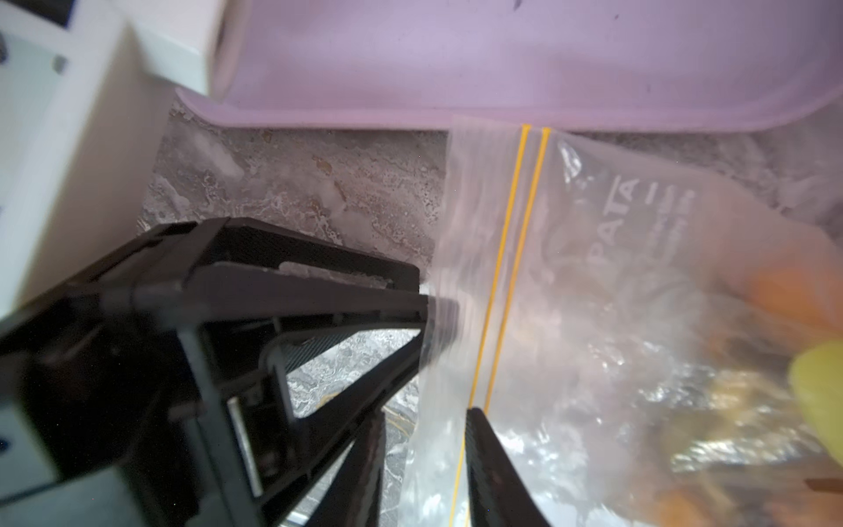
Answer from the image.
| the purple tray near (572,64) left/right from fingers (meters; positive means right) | +0.057 |
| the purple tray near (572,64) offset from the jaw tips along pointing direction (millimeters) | 71 |
